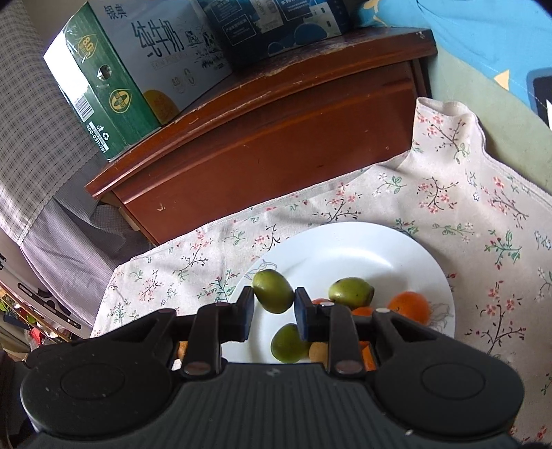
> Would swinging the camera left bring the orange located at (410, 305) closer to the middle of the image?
no
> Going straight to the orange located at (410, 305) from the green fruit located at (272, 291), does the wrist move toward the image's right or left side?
right
